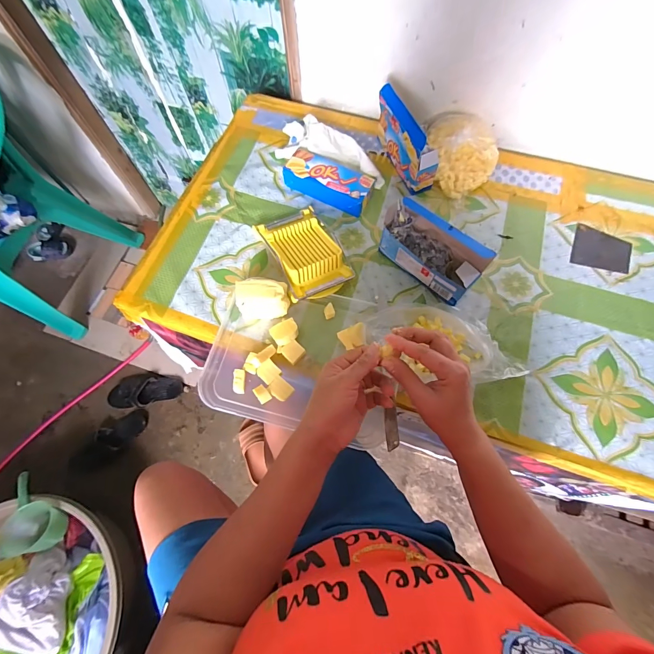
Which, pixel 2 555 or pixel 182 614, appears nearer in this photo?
pixel 182 614

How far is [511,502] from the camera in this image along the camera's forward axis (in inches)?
13.89

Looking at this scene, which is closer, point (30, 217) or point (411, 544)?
point (411, 544)

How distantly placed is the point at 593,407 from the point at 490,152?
1.626ft

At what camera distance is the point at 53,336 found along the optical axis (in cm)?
142.4

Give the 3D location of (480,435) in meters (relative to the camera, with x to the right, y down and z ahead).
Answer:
(0.165, 0.117, 0.365)

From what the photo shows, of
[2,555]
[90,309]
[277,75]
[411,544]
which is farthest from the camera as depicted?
[90,309]

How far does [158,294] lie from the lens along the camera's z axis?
0.609 m

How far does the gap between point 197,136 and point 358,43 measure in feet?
2.185

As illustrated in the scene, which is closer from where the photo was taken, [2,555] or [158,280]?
[158,280]

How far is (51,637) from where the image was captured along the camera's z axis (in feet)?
2.843

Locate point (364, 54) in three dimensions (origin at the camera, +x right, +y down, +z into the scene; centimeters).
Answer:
(7.4, -55.3, 67.8)

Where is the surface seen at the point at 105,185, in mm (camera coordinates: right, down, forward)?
(-969, -618, 1430)

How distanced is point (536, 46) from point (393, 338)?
1.963 feet

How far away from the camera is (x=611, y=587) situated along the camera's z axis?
1084 mm

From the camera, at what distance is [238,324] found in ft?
1.938

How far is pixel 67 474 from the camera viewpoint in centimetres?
120.5

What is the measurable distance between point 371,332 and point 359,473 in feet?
0.753

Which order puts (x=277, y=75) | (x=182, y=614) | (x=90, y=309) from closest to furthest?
(x=182, y=614)
(x=277, y=75)
(x=90, y=309)

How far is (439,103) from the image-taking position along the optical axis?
27.55 inches

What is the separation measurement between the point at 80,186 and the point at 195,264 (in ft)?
4.534

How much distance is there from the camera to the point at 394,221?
1.916 ft

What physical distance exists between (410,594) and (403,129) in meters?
0.672
